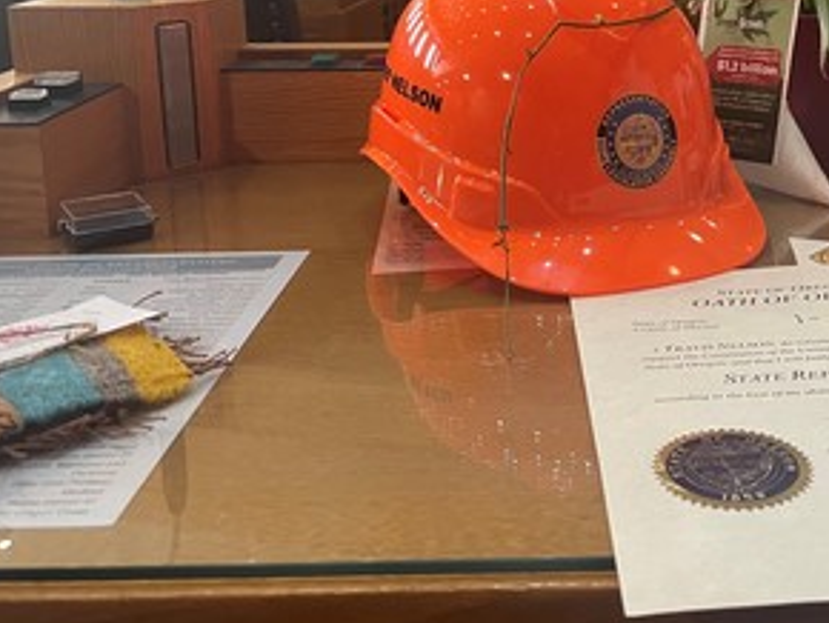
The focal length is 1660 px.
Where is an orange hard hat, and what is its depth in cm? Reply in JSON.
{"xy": [561, 124], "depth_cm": 82.9}
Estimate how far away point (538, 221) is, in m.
0.833
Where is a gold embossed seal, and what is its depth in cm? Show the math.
Position in the image: (733, 470)
Opposite edges: (656, 467), (810, 472)
Size in the image = sqrt((810 - 656)**2 + (472 - 467)**2) = 154 px
True size ~ 6.0 cm
Depth = focal length * true size / size in the image = 1660 * 6.0 / 154 = 64.7 cm
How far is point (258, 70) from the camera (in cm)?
103.9
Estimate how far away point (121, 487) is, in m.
0.644
